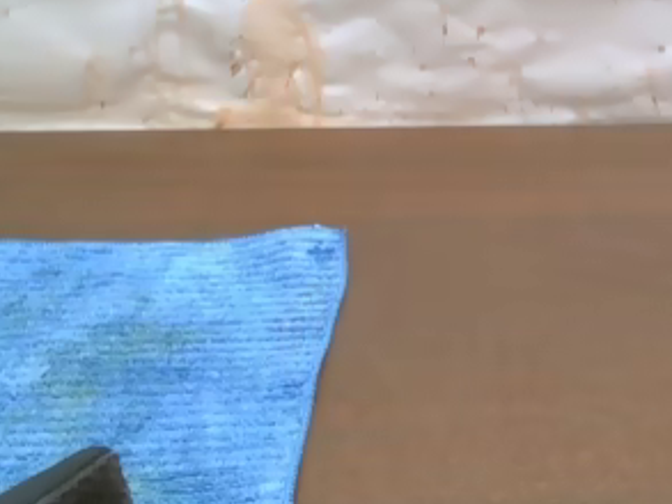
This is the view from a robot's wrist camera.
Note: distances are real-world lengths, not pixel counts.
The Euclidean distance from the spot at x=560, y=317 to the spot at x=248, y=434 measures 17 cm.
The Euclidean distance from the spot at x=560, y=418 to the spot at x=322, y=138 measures 34 cm.
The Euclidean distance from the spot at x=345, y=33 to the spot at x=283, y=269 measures 23 cm.
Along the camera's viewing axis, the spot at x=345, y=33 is 58 cm out.
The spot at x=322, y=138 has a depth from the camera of 60 cm.
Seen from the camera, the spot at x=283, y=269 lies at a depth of 44 cm.
